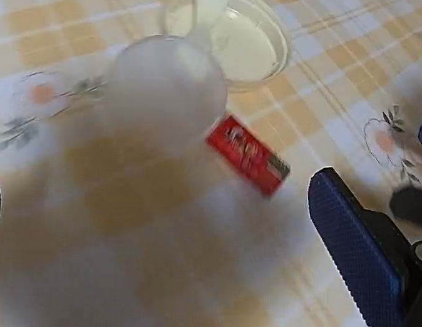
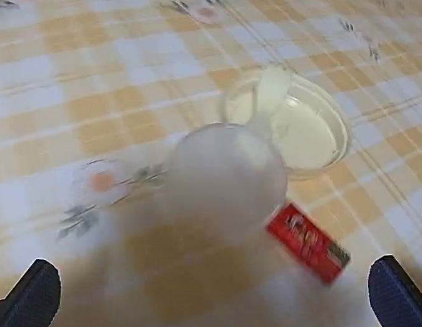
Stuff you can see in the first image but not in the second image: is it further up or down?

down

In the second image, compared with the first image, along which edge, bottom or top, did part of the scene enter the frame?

top

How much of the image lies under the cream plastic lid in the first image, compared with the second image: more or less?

more

